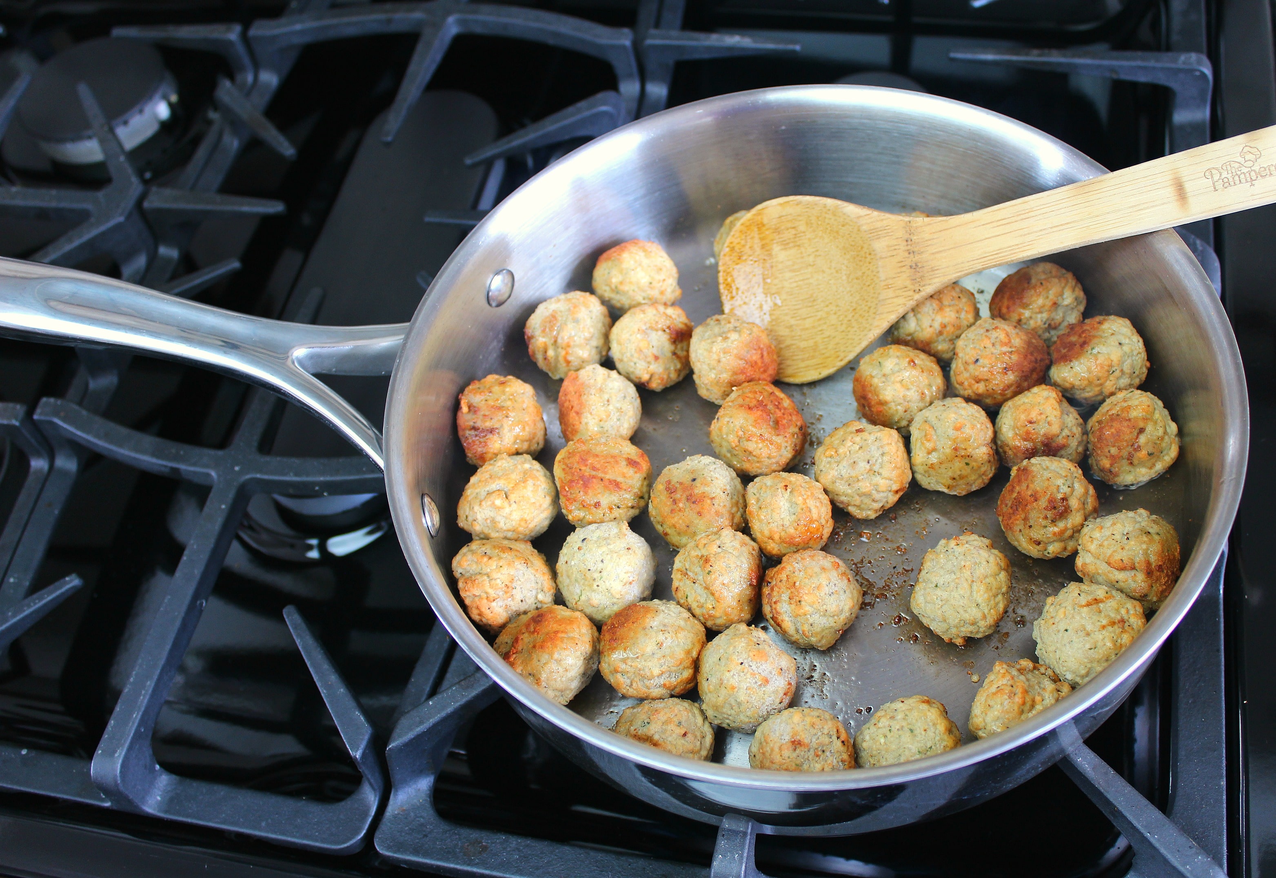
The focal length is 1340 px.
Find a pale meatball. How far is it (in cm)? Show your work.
Position in the image: (962, 588)
Opposite edges: (943, 637), (981, 536)
Span in the image = √((981 − 943)² + (637 − 536)²) = 108 px
Physical span ≈ 3.2 cm
Depth = focal length × physical span ÷ span in the image = 1340 × 3.2 ÷ 108 = 39.7 cm
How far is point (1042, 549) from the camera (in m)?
0.409
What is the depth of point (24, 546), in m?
0.446
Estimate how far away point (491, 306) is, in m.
0.468
